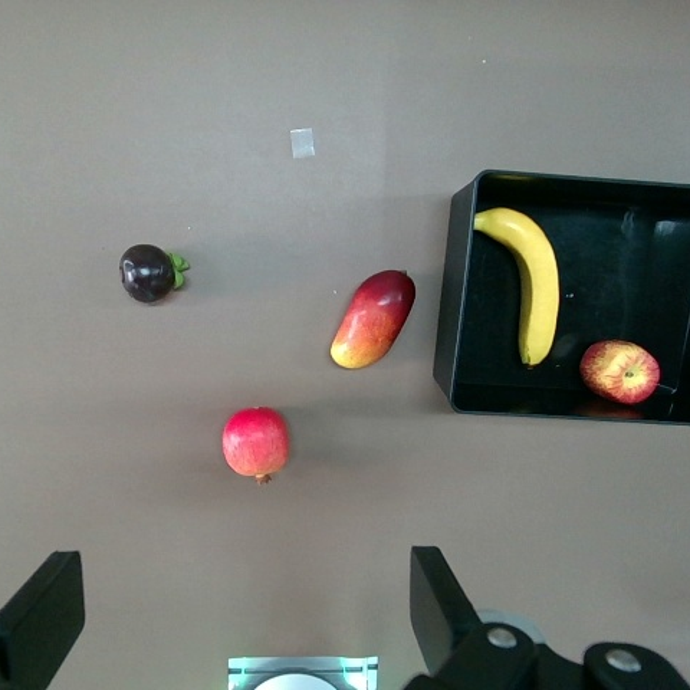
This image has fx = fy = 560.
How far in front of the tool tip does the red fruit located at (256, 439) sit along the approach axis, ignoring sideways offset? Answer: about 43.6cm
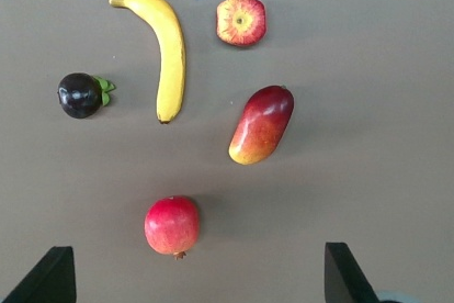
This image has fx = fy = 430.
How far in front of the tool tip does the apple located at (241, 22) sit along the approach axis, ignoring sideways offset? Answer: about 39.4cm
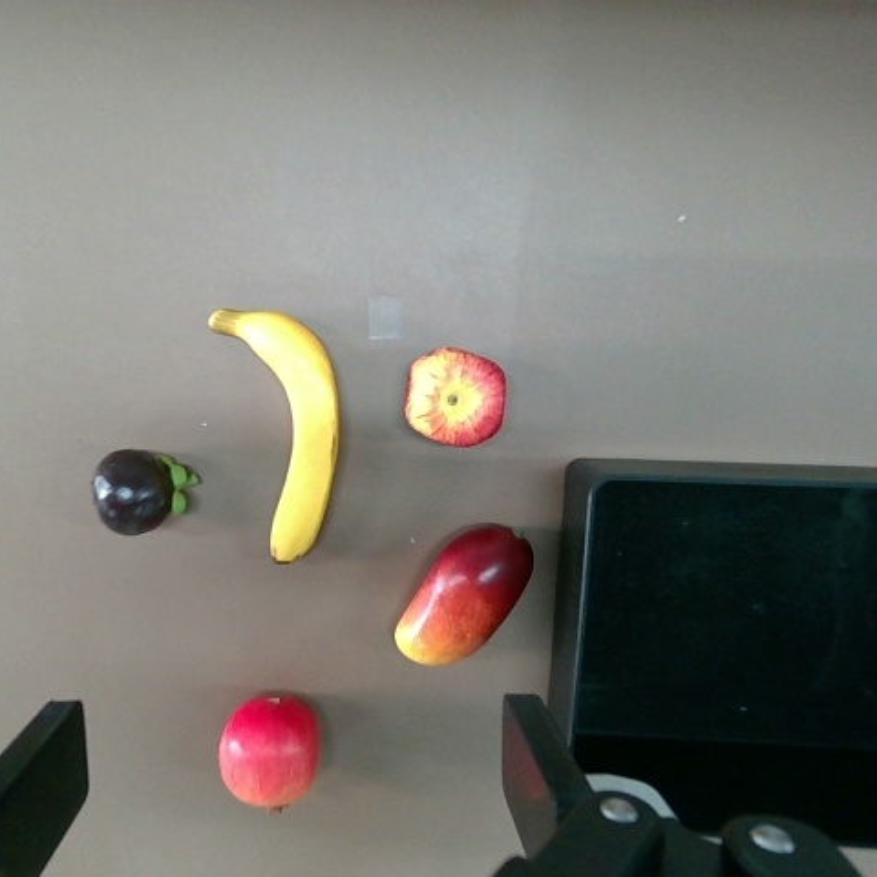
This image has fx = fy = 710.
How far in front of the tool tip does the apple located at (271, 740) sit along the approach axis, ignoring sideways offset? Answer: about 33.4cm
